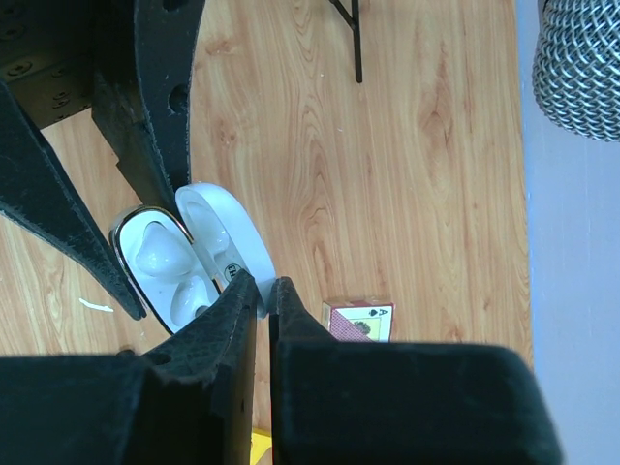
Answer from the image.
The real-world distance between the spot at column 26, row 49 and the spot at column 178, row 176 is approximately 0.052 metres.
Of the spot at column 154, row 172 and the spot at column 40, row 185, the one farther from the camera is the spot at column 154, row 172.
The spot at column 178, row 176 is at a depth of 0.132 metres.
